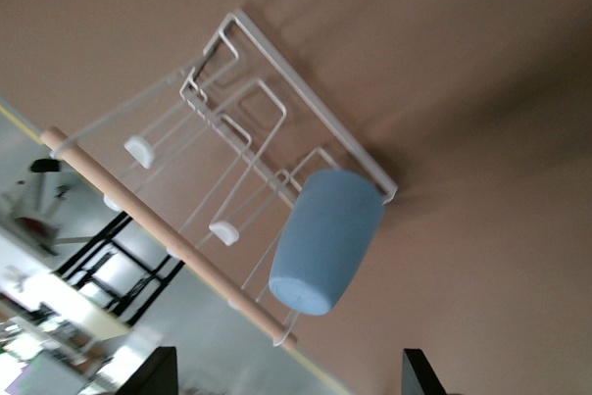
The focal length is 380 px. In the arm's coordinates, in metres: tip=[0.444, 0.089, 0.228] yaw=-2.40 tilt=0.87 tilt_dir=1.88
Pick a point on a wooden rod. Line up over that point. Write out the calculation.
Wooden rod: at (161, 232)
Going straight down, the gripper lands at: (426, 93)
Offset right in the picture ≈ -0.146 m
Offset up in the picture ≈ -0.060 m
Picture right, in the arm's axes = (cos(yaw), sin(yaw)) = (cos(-2.40), sin(-2.40)) = (-0.737, -0.675)
Picture up, in the arm's axes = (-sin(yaw), cos(yaw)) = (0.675, -0.737)
Move = offset right * picture right + offset up * picture up = -0.146 * (-0.737, -0.675) + (-0.060) * (0.675, -0.737) = (0.067, 0.143) m
Goal = tip + move = (0.444, 0.089) + (0.067, 0.143) = (0.511, 0.232) m
Distance to move = sqrt(0.067^2 + 0.143^2) = 0.158 m
Lined up before the move (within 0.02 m)? 0.158 >= 0.02, so no
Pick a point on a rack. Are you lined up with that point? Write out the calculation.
Rack: at (250, 94)
Going straight down, the gripper lands at: (426, 93)
Offset right in the picture ≈ -0.170 m
Offset up in the picture ≈ -0.045 m
Picture right, in the arm's axes = (cos(yaw), sin(yaw)) = (cos(-2.40), sin(-2.40)) = (-0.737, -0.675)
Picture up, in the arm's axes = (-sin(yaw), cos(yaw)) = (0.675, -0.737)
Move = offset right * picture right + offset up * picture up = -0.170 * (-0.737, -0.675) + (-0.045) * (0.675, -0.737) = (0.095, 0.148) m
Goal = tip + move = (0.444, 0.089) + (0.095, 0.148) = (0.539, 0.237) m
Distance to move = sqrt(0.095^2 + 0.148^2) = 0.176 m
Lined up (within 0.02 m)? 0.176 >= 0.02, so no
